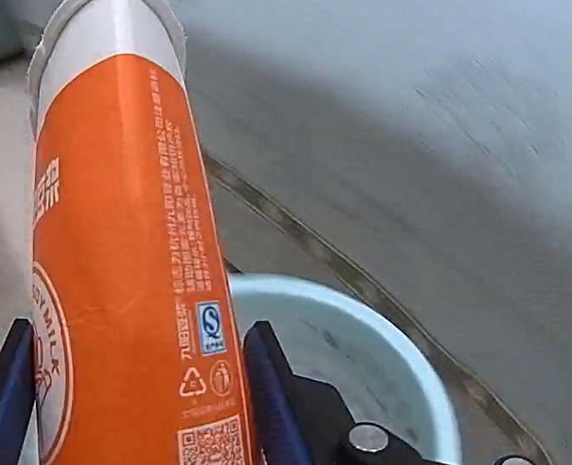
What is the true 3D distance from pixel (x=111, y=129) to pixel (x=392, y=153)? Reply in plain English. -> Straight line: 14in.
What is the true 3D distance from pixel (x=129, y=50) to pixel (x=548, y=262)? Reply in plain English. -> Straight line: 13in.
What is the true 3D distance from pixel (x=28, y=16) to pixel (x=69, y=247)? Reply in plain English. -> Straight line: 50in.
